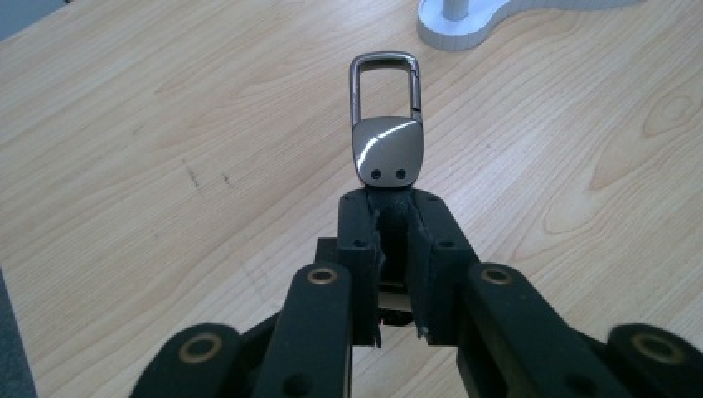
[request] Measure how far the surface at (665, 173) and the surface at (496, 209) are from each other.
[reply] about 10.8 cm
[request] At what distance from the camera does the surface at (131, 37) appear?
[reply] about 34.3 cm
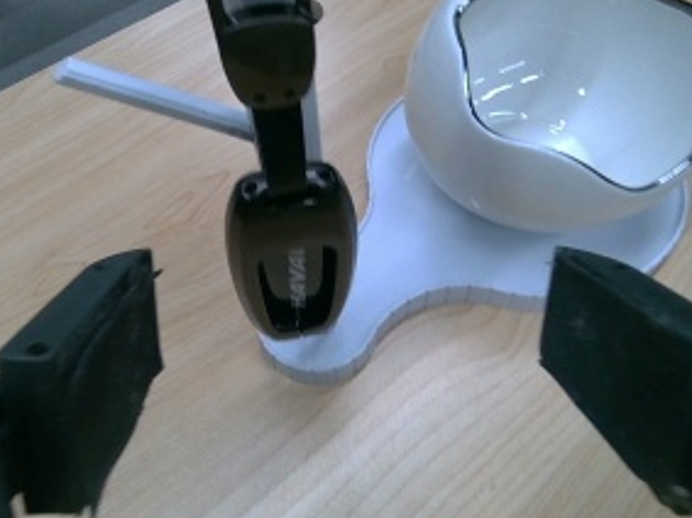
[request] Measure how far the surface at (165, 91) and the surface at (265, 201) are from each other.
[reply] about 4.0 cm
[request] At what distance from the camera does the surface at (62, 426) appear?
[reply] about 6.4 cm
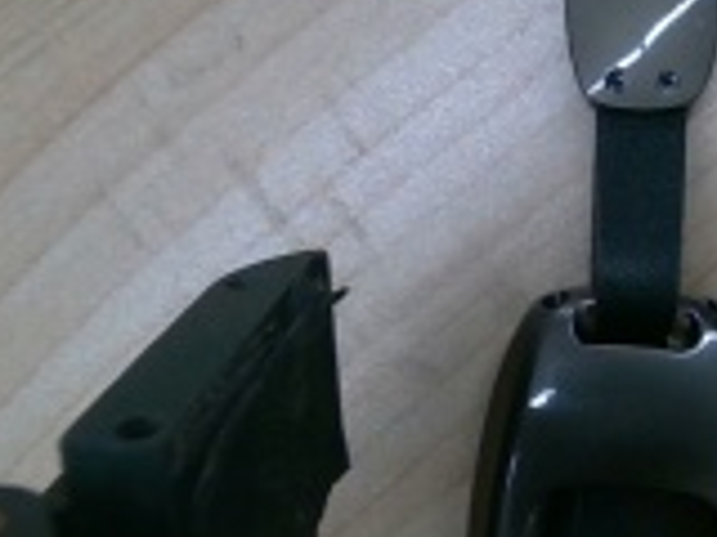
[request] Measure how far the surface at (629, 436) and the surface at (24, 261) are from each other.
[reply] about 9.2 cm
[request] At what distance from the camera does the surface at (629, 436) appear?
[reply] about 11.8 cm
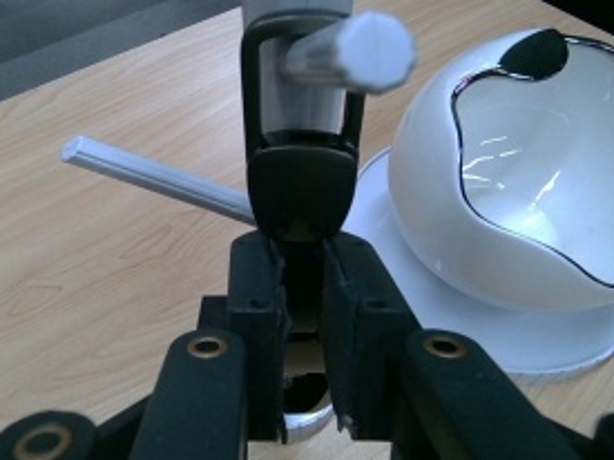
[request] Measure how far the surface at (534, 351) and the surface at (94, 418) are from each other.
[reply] about 21.9 cm
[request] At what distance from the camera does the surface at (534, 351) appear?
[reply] about 25.1 cm
